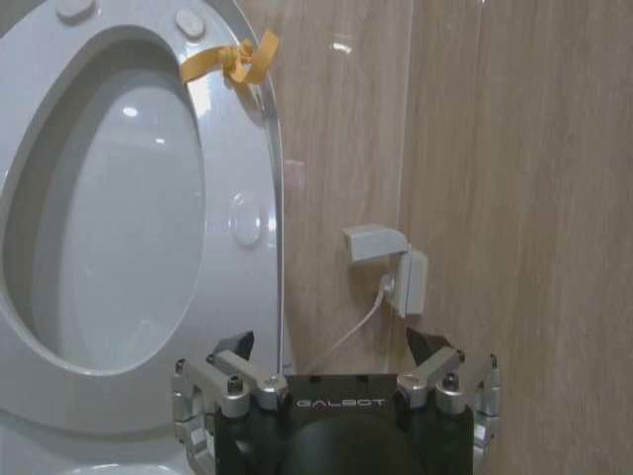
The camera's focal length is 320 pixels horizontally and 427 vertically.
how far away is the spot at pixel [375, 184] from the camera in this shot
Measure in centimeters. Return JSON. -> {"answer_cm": 70.6}
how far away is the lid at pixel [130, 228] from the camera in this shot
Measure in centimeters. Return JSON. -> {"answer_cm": 39.1}
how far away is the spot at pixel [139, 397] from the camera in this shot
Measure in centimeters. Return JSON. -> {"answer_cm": 33.6}
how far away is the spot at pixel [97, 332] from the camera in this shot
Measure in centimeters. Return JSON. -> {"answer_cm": 36.9}
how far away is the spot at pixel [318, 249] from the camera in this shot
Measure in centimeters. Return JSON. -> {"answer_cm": 69.9}
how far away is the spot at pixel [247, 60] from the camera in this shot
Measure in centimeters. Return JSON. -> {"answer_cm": 38.2}
